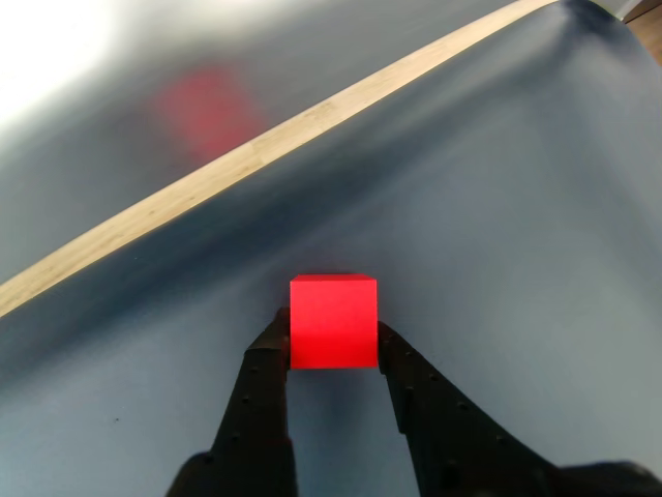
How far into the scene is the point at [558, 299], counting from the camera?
Roughly 0.136 m.
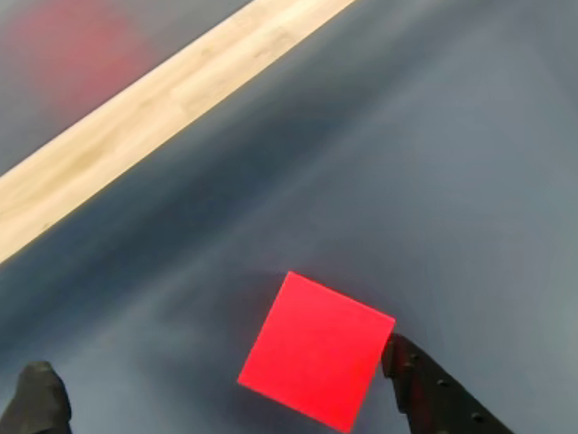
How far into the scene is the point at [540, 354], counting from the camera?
Roughly 0.138 m.
